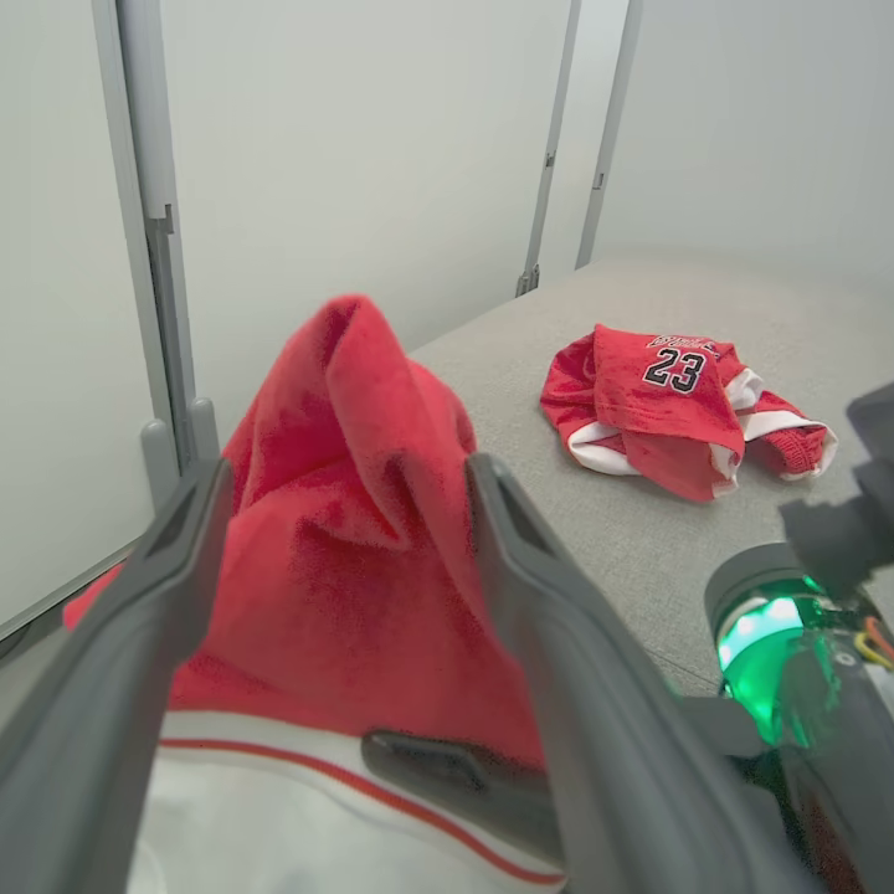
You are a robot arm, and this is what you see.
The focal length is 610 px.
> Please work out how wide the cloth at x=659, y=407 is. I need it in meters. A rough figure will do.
About 0.12 m
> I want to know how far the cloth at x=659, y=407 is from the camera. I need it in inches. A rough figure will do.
About 18 in
